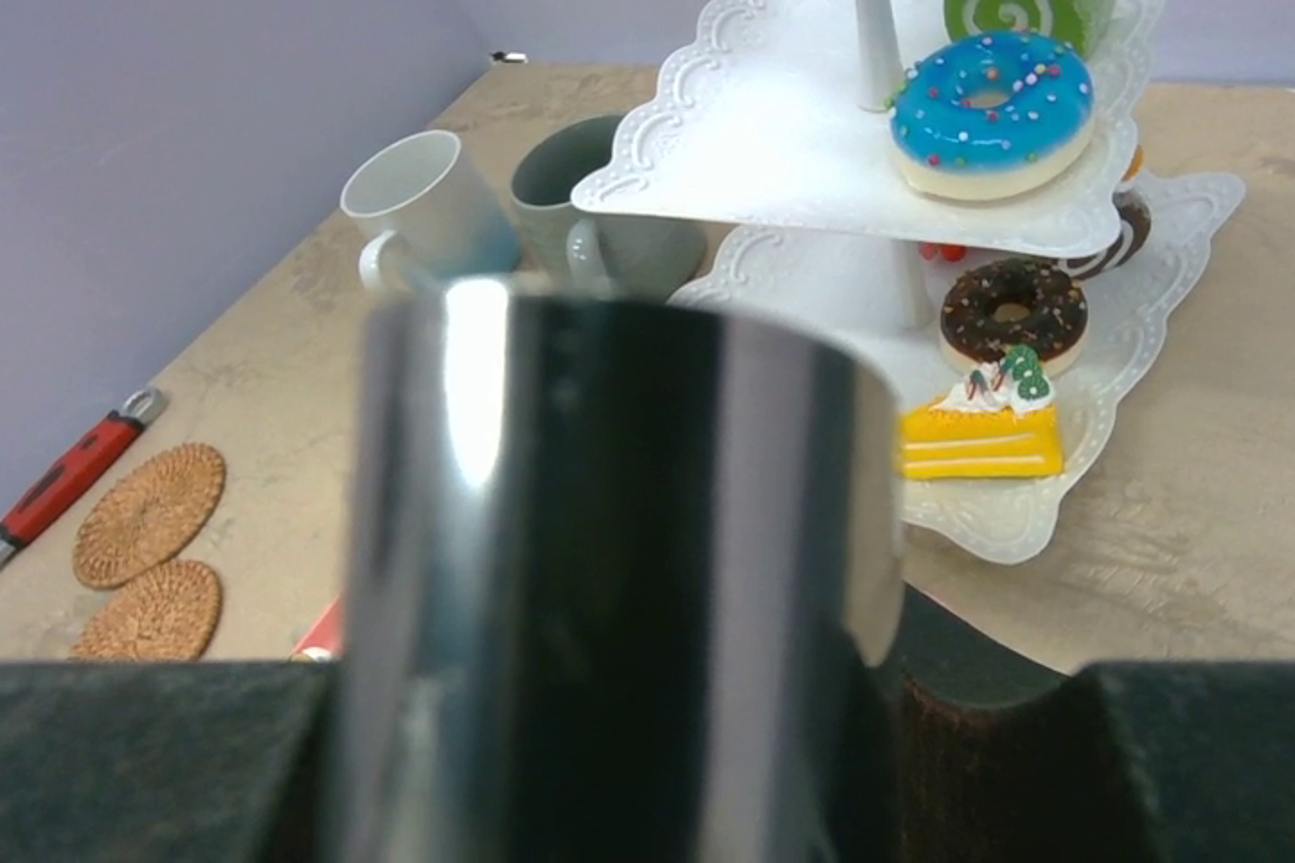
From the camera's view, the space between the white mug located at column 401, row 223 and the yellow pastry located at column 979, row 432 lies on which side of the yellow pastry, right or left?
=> left
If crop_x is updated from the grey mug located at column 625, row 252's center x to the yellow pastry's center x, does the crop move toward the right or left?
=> right
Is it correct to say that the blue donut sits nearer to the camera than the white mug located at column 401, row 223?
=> yes
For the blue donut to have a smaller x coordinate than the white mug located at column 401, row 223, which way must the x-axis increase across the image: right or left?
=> left
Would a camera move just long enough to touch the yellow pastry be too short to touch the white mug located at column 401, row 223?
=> yes
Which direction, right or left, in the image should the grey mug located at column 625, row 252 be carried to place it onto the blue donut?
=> right
